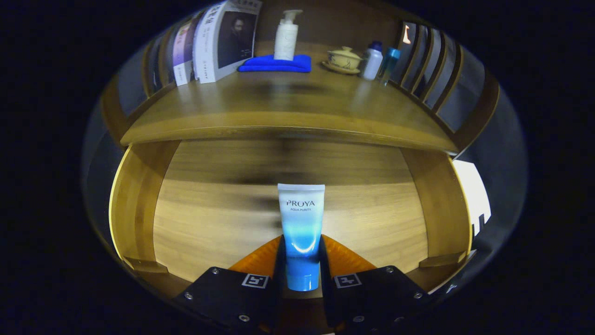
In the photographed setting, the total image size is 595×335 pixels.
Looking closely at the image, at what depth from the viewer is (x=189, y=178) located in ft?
0.64

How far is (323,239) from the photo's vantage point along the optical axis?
0.13m

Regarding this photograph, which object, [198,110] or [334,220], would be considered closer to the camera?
[198,110]

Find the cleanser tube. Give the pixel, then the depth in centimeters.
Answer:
[301,223], 11.6 centimeters

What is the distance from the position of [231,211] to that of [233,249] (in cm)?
5.7

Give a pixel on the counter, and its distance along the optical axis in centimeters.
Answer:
(279, 102), 14.5 centimeters

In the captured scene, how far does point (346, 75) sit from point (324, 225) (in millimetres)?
337

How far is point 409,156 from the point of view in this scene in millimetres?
258

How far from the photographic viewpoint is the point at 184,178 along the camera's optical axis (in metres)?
0.19

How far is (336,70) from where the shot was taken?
242 mm

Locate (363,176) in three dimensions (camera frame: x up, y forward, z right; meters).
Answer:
(-0.005, 0.236, 0.101)

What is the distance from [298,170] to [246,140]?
4.49 inches

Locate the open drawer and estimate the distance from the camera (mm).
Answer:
[209, 223], 165 mm

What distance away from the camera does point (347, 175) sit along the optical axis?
0.23m

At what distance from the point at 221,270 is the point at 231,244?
109 mm

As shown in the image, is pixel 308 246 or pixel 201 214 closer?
pixel 308 246

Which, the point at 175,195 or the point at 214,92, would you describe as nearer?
the point at 214,92

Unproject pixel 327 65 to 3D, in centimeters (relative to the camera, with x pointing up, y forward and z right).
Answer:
(26.7, 24.3, 5.5)

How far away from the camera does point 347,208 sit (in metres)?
0.20

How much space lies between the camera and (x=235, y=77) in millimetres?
190
